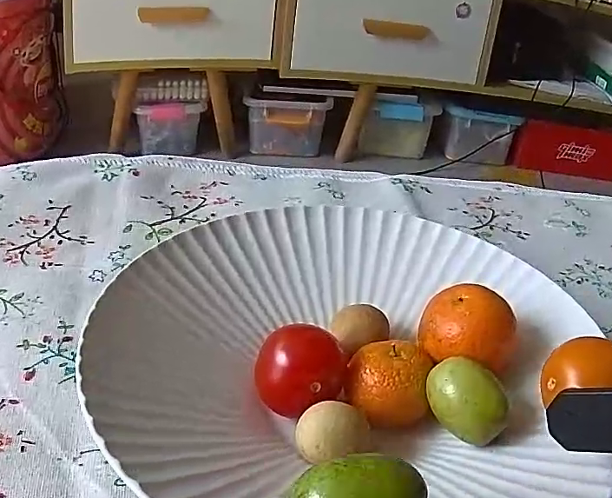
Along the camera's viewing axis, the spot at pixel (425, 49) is 1144 mm out.
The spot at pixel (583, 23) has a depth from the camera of 1245 mm.
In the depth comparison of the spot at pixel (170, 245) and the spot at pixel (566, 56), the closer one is the spot at pixel (170, 245).
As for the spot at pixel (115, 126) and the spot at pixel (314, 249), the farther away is the spot at pixel (115, 126).
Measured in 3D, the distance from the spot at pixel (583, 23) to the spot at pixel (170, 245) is 1259 mm.
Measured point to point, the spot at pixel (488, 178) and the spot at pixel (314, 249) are 1068 mm apart.
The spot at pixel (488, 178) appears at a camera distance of 1300 mm.
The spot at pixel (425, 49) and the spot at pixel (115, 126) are 590 mm apart.
